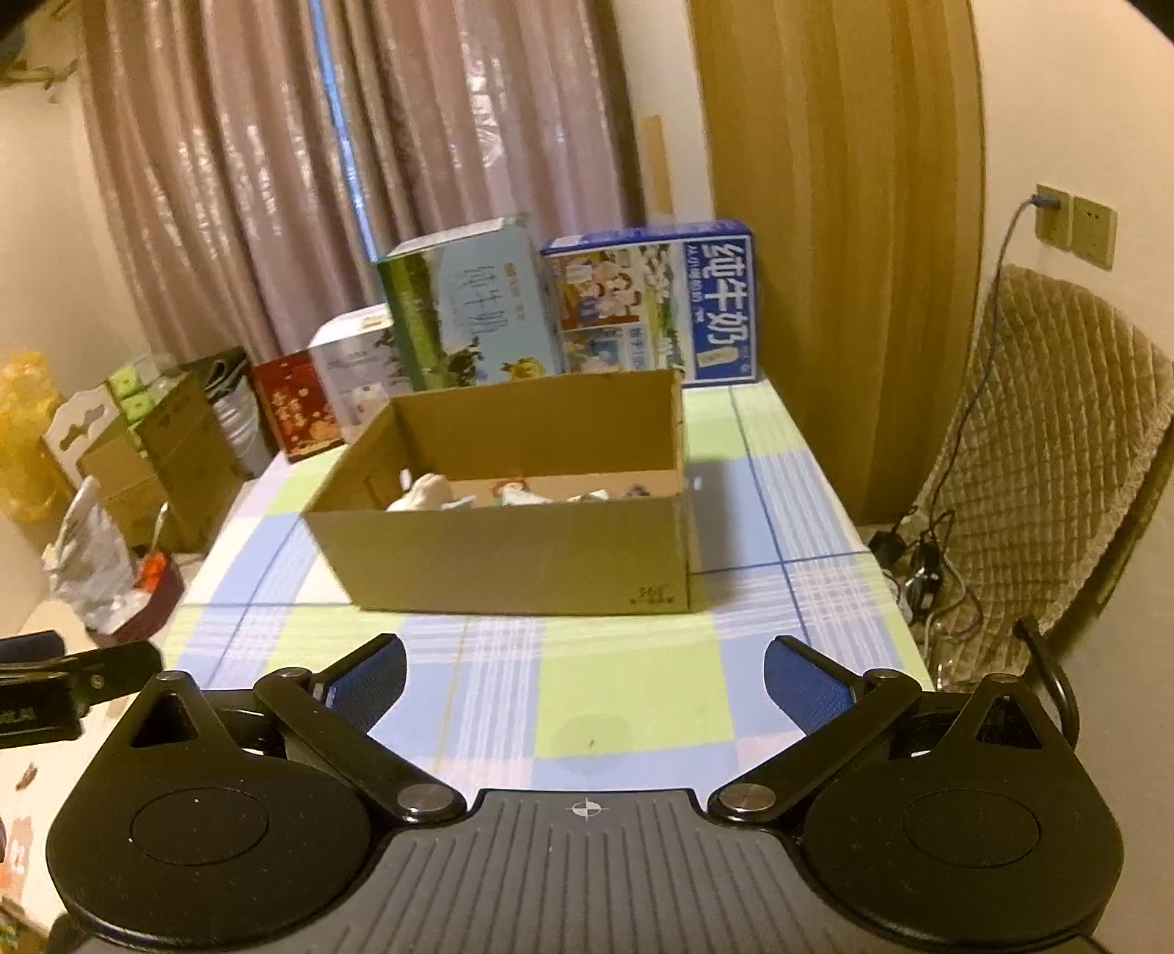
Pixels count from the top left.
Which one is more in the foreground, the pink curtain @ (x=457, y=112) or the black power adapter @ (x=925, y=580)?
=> The black power adapter
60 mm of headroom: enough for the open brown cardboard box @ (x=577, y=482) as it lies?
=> No
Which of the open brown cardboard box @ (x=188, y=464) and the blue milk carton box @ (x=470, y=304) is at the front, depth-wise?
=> The blue milk carton box
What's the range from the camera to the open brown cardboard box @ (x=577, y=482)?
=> 638 mm
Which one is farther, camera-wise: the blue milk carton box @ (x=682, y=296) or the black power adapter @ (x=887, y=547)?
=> The black power adapter
